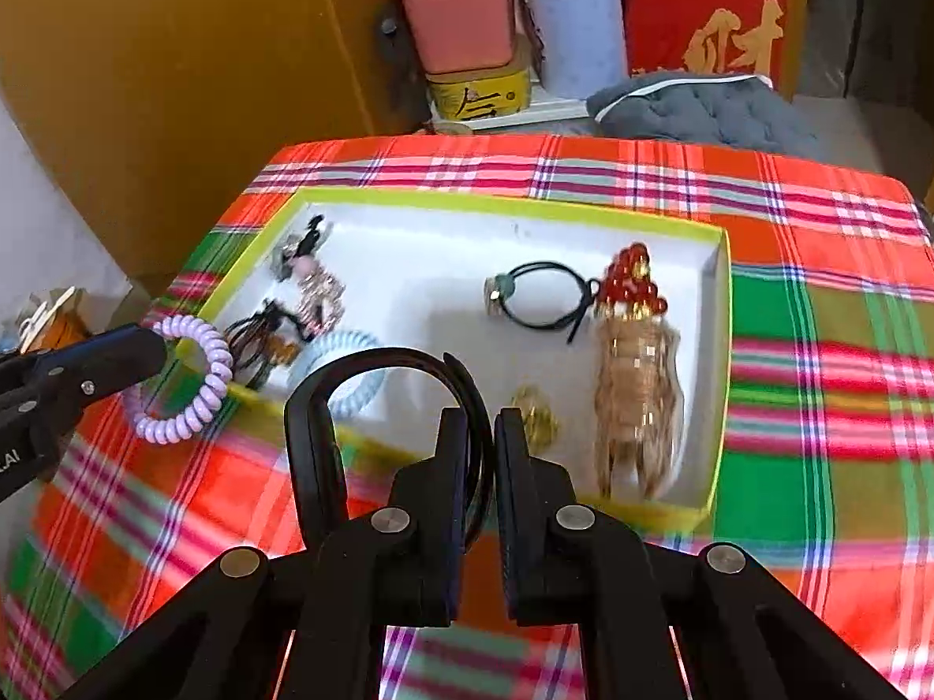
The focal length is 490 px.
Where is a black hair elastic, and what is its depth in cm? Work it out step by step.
Location: (498, 287)
Edge pixels: (496, 276), (585, 313)
Size in the image = √((585 - 496)² + (313 - 276)²) = 96 px
True size ≈ 5.2 cm
Distance = focal length · true size / size in the image = 490 · 5.2 / 96 = 26.5 cm
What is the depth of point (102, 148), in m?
0.726
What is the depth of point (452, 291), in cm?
27.5
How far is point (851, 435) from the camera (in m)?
0.175
